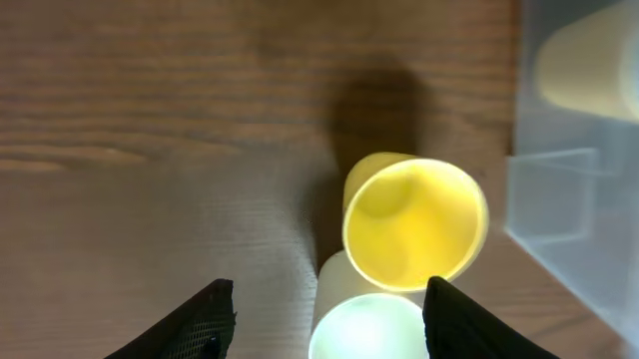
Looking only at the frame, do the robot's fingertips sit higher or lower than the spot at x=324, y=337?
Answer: higher
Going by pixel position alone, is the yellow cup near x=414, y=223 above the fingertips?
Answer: yes
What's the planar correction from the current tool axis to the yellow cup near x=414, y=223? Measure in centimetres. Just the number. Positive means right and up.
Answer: (6.7, -5.7)
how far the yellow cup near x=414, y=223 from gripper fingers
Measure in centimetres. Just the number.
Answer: 15.1
